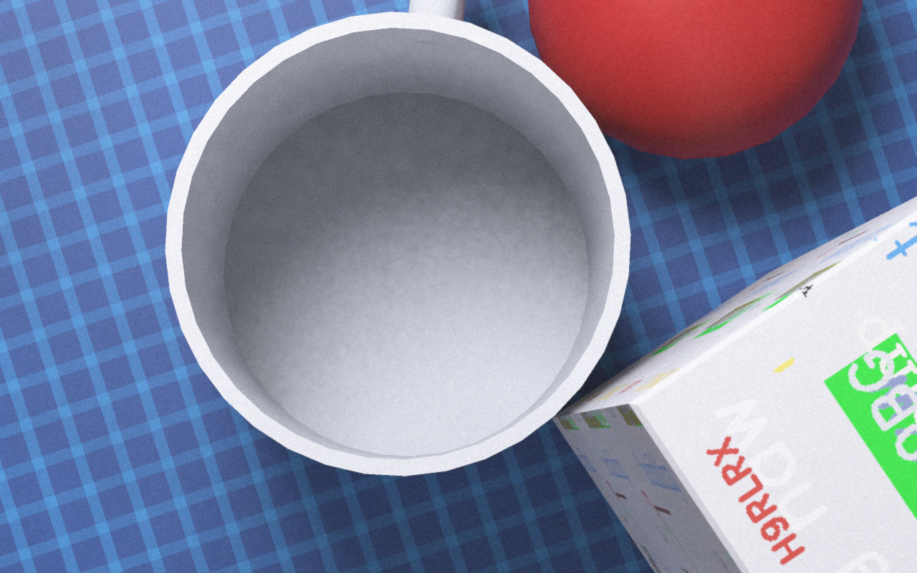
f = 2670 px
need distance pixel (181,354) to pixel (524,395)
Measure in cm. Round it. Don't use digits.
Eight centimetres.
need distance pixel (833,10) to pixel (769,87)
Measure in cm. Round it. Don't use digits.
Two centimetres.
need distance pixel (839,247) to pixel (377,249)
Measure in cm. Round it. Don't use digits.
Twenty centimetres.
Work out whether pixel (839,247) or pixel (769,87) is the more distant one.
Pixel (769,87).
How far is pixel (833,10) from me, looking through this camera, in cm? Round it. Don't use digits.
Fifty-four centimetres.
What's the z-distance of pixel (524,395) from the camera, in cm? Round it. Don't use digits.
Fifty-nine centimetres.
